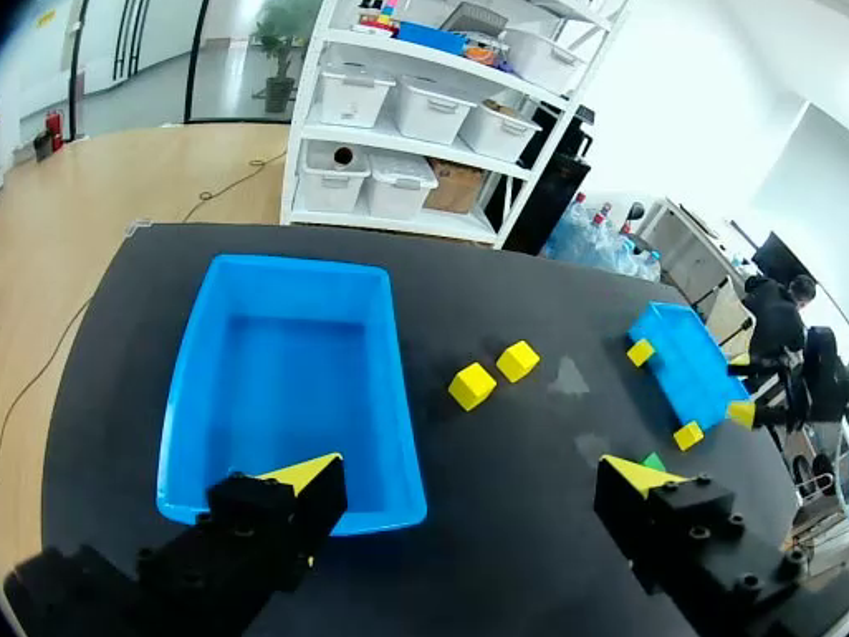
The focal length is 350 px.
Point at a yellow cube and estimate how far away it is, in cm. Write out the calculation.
Location: (474, 384)
Opposite edges: (457, 400), (486, 371)
Size in the image = sqrt((486 - 457)^2 + (400 - 371)^2) = 41 px
Physical size: about 4.0 cm
Depth = focal length * physical size / size in the image = 350 * 4.0 / 41 = 34.1 cm
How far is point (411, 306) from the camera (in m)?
0.407
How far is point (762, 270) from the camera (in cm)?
170.5
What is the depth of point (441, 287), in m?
0.451
